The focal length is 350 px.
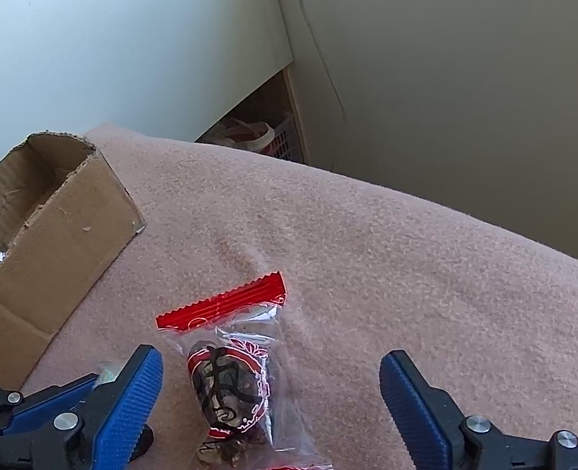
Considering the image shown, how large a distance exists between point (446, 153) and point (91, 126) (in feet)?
1.859

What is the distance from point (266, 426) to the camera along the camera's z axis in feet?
0.336

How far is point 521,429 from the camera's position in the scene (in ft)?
0.317

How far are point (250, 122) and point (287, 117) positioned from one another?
3.24 inches

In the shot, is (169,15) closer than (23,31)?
No

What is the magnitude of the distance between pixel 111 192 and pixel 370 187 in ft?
0.493

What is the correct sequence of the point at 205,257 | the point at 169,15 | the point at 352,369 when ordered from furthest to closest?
the point at 169,15 → the point at 205,257 → the point at 352,369

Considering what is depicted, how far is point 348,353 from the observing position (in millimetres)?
135

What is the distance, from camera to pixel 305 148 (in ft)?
2.647

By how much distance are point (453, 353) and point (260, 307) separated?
82mm

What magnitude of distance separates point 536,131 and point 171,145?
0.527 m

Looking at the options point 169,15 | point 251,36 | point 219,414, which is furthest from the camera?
point 251,36

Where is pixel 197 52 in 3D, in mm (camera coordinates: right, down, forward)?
(-132, -278, 458)

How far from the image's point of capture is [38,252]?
14.5 cm

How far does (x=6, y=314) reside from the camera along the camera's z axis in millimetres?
132

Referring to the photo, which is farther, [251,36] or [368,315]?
[251,36]

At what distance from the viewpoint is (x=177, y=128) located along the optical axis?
48.4 cm

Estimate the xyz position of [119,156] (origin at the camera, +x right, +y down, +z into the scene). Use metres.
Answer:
(-0.150, -0.073, 0.278)

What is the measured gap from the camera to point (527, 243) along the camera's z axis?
14.9cm

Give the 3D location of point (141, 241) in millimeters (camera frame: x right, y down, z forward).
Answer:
(-92, 3, 204)

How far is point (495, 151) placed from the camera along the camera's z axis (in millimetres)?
504

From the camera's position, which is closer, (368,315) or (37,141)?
(368,315)

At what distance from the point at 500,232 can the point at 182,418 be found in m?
0.178
